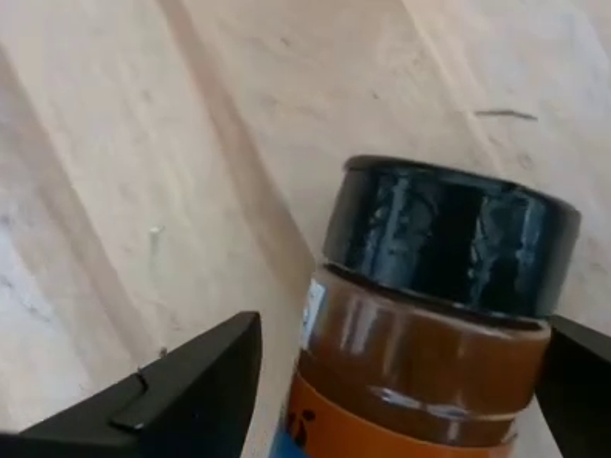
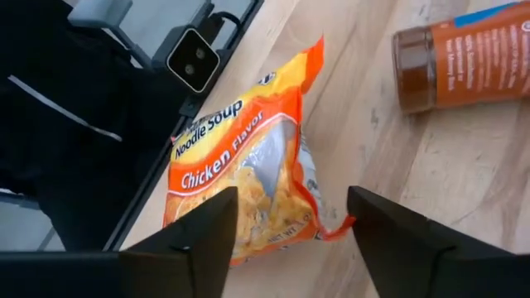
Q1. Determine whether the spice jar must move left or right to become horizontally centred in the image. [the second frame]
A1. left

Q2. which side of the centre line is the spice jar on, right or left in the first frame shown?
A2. right

